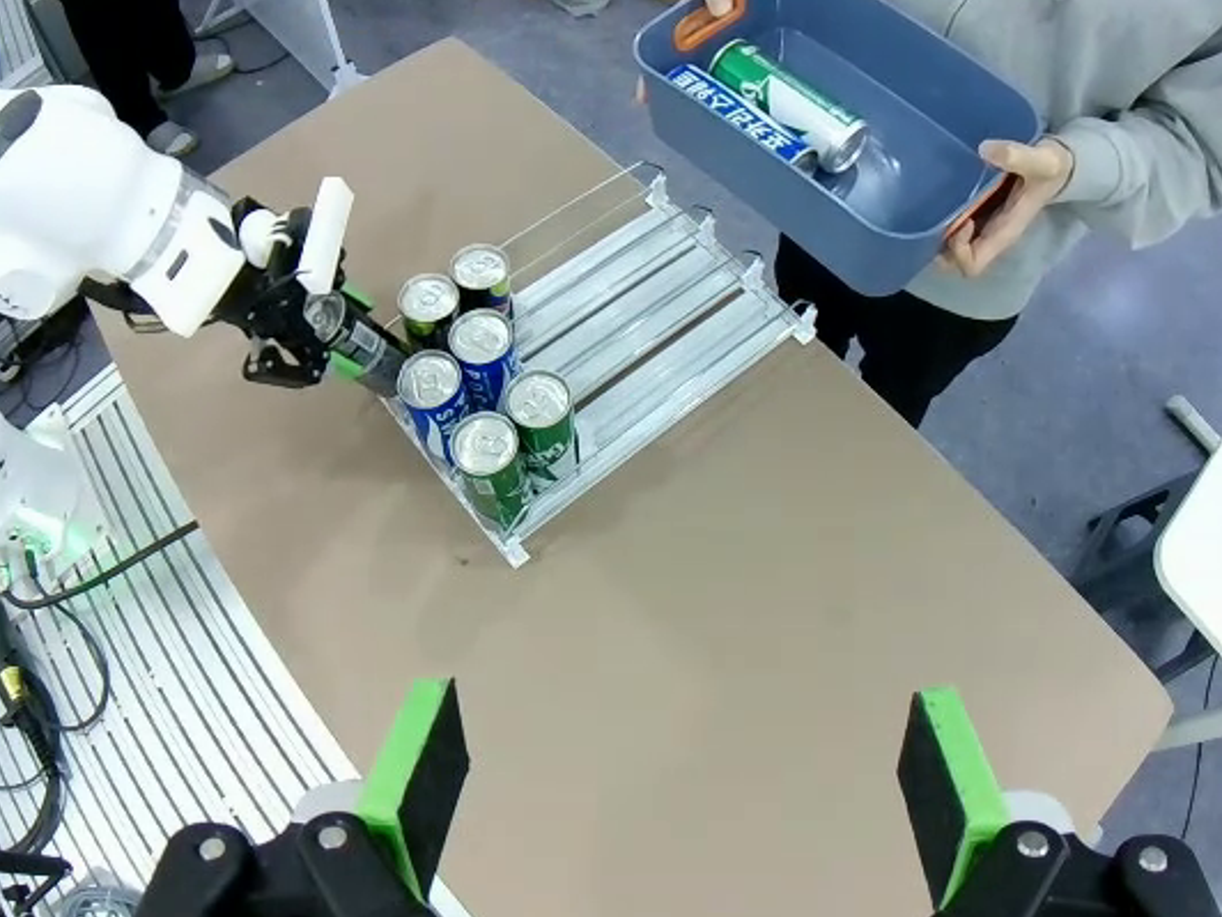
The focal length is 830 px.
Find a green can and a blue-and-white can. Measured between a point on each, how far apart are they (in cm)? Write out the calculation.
Green can: at (540, 401), depth ≈ 62.3 cm
Blue-and-white can: at (432, 389), depth ≈ 62.0 cm
Offset across the image ≈ 8.6 cm
Depth offset = 62.3 - 62.0 = 0.3 cm
Distance = √(offset across the image² + depth offset²) = √(8.6² + 0.3²) = 8.6 cm
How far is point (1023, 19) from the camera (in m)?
0.55
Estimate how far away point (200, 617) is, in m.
0.81
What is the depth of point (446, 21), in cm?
224.3
